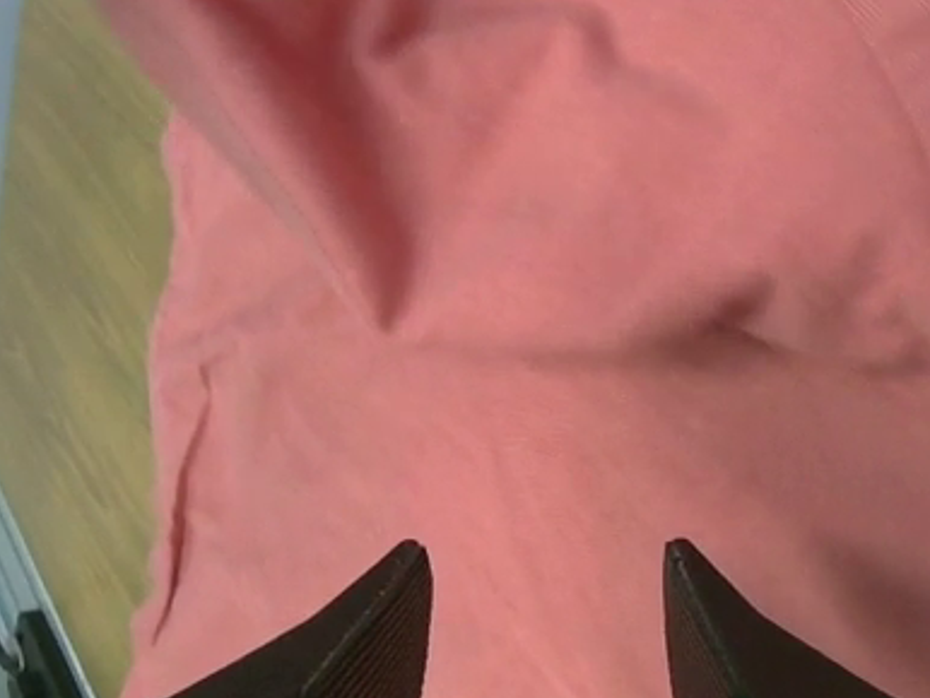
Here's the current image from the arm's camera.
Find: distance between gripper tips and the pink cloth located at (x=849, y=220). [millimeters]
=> 78mm.
